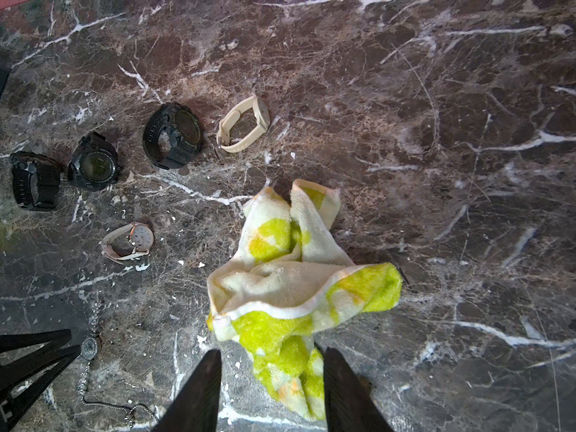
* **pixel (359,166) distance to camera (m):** 0.269
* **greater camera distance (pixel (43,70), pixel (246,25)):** pixel (43,70)
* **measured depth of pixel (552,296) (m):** 0.221
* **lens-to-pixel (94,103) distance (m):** 0.360
